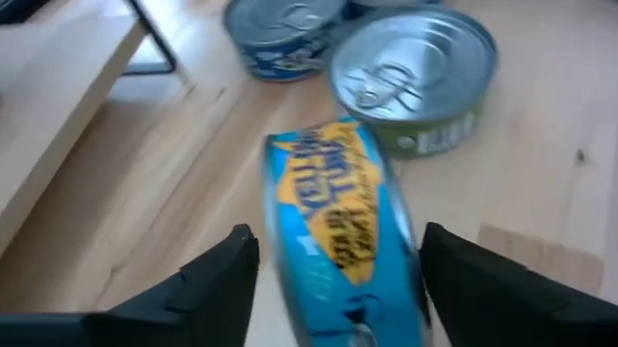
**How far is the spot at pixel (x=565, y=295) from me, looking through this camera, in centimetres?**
6.2 centimetres.

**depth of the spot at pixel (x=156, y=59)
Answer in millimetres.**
292 millimetres.

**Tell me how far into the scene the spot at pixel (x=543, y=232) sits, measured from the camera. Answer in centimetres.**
15.4 centimetres.

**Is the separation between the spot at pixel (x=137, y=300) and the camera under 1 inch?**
No.

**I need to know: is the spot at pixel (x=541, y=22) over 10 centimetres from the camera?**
Yes.

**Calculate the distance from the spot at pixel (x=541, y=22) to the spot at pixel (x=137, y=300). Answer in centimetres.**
26.8 centimetres.

